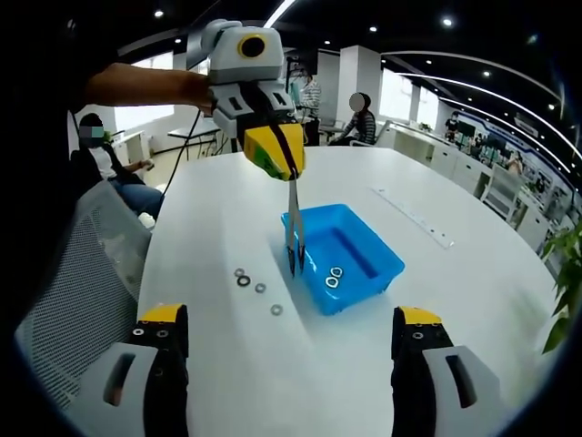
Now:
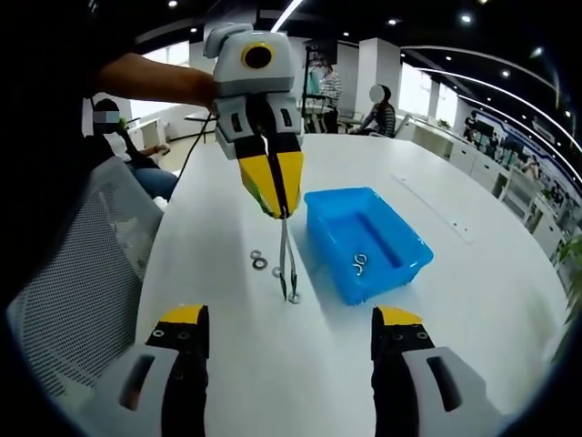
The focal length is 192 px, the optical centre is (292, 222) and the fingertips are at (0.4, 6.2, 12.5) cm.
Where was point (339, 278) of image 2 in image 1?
[317, 291]
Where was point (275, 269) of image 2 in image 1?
[257, 285]
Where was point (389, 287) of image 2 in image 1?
[364, 296]
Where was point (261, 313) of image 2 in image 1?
[246, 326]
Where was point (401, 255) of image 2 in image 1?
[376, 266]
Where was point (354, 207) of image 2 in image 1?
[330, 223]
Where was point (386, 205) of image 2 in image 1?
[359, 220]
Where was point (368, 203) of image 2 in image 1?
[343, 218]
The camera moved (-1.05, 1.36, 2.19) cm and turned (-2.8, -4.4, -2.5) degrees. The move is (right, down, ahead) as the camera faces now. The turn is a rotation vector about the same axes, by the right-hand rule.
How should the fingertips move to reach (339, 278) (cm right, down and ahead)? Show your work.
In image 1: (317, 291)
Lens distortion: too large to triangulate
Depth ≈ 20.8 cm
Right of the camera ≈ 5.4 cm
Down from the camera ≈ 6.4 cm
From the fingertips = (right, down, depth) - fingertips = (5.4, 6.4, 20.8) - (0.4, 6.2, 12.5) = (5.0, 0.2, 8.3) cm
Is that point where the fingertips would close? no
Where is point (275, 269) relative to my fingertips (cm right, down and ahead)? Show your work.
In image 1: (257, 285)
Lens distortion: small
Without the rotation = (257, 285) rotated by (2.8, 4.4, 2.5) degrees = (270, 273)
Disparity in x = 270 - 275 = -5 px, too small to triangulate
Depth ≈ 24.0 cm
Right of the camera = (x - centre x) × depth / focal length = (275 - 292) × 24.0 / 192 = -2.1 cm
Down from the camera = (y - centre y) × depth / focal length = (269 - 222) × 24.0 / 192 = 5.9 cm
From the fingertips = (right, down, depth) - fingertips = (-2.1, 5.9, 24.0) - (0.4, 6.2, 12.5) = (-2.5, -0.3, 11.5) cm
Is that point where the fingertips would close? no
